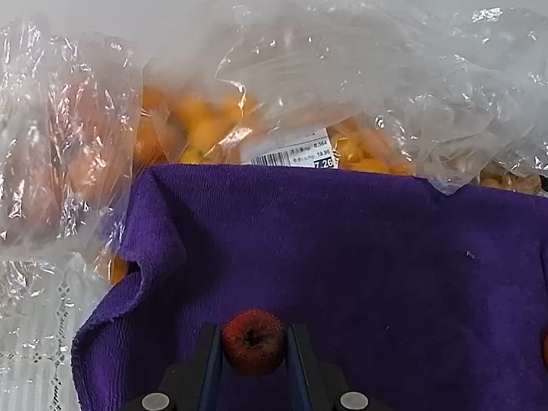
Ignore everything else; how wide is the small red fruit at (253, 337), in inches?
Roughly 0.8 in.
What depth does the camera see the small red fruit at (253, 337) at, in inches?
Roughly 4.4 in.
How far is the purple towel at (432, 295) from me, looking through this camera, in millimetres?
Roughly 195 mm.
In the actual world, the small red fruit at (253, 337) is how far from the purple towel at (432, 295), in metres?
Roughly 0.137 m.
